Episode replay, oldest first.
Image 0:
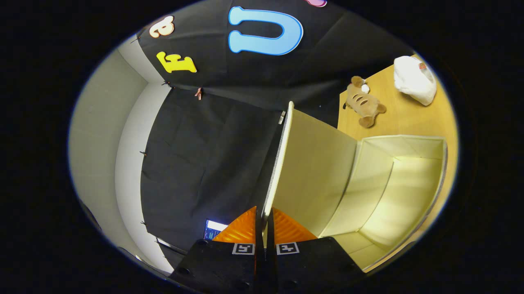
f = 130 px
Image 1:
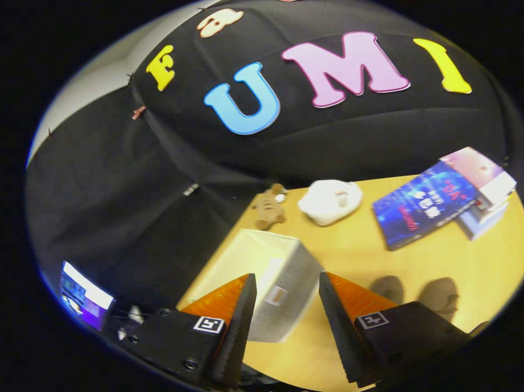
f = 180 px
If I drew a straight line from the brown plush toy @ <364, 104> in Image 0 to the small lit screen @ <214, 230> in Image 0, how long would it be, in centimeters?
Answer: The real-world distance between the brown plush toy @ <364, 104> in Image 0 and the small lit screen @ <214, 230> in Image 0 is approximately 124.1 centimeters.
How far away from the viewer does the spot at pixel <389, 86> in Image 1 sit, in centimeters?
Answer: The spot at pixel <389, 86> in Image 1 is at a depth of 35.8 centimeters.
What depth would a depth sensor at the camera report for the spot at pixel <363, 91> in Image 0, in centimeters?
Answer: The estimated depth of the spot at pixel <363, 91> in Image 0 from the camera is 36.5 centimeters.
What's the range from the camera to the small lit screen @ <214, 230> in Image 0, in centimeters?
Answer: The small lit screen @ <214, 230> in Image 0 lies at roughly 81.5 centimeters from the camera.
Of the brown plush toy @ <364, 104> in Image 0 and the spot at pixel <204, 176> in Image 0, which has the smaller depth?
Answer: Comparing the brown plush toy @ <364, 104> in Image 0 with the spot at pixel <204, 176> in Image 0, the nearer to the camera is the brown plush toy @ <364, 104> in Image 0.
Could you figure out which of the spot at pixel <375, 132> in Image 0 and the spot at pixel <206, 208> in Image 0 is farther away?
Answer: Between the spot at pixel <375, 132> in Image 0 and the spot at pixel <206, 208> in Image 0, the object deeper in the scene is the spot at pixel <206, 208> in Image 0.
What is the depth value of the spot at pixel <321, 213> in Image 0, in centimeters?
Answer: From where the picture was taken, the spot at pixel <321, 213> in Image 0 is about 19.9 centimeters away.
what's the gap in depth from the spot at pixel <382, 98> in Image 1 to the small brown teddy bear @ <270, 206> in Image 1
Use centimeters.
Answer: The depth of the small brown teddy bear @ <270, 206> in Image 1 minus the depth of the spot at pixel <382, 98> in Image 1 comes out to 29.5 centimeters.
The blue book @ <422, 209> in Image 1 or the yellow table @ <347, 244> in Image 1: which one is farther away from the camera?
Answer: For the blue book @ <422, 209> in Image 1 versus the yellow table @ <347, 244> in Image 1, the deeper object is the yellow table.
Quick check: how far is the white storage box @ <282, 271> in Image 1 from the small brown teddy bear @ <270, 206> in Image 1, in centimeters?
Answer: The straight-line distance between the white storage box @ <282, 271> in Image 1 and the small brown teddy bear @ <270, 206> in Image 1 is 42.6 centimeters.
